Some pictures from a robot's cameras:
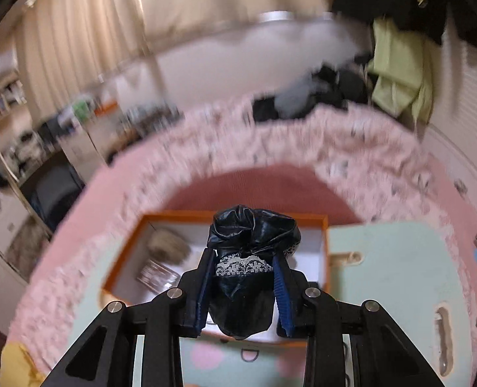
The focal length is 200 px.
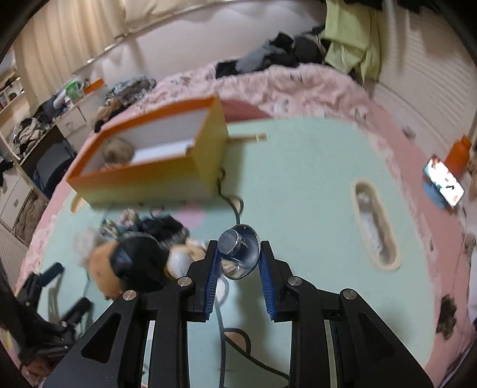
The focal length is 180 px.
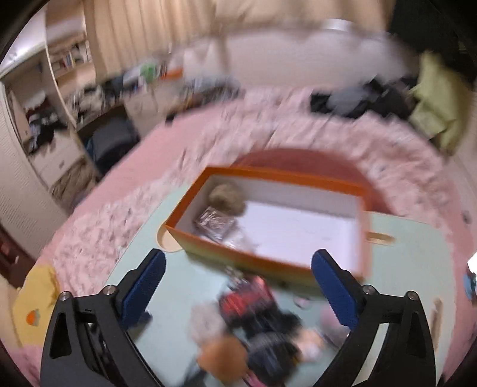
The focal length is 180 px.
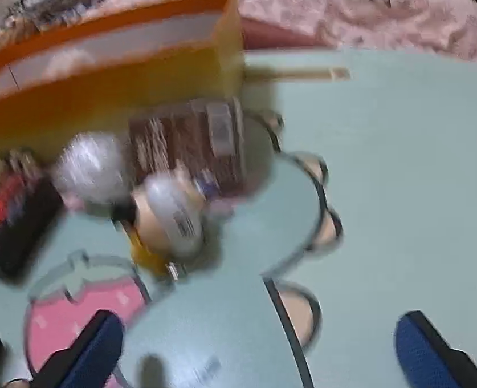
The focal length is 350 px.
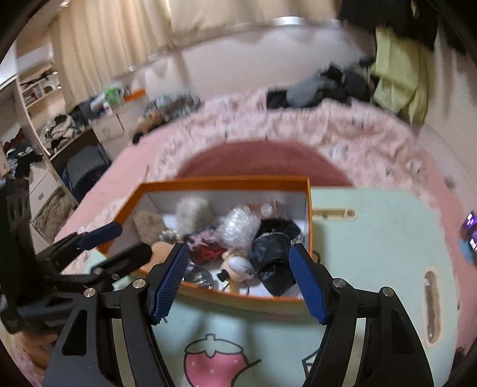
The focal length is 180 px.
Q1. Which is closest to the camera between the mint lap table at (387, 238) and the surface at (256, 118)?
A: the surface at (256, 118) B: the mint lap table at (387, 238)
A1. B: the mint lap table at (387, 238)

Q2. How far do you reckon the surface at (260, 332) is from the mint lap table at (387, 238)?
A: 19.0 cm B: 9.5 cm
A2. A: 19.0 cm

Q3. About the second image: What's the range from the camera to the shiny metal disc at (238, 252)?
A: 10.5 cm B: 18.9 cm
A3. A: 10.5 cm

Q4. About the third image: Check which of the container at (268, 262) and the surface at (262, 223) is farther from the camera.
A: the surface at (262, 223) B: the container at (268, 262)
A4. A: the surface at (262, 223)

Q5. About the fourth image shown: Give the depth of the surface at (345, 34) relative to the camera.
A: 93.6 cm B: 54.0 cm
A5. B: 54.0 cm

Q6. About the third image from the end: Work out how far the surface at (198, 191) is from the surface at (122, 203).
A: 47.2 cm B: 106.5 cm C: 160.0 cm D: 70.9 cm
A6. A: 47.2 cm

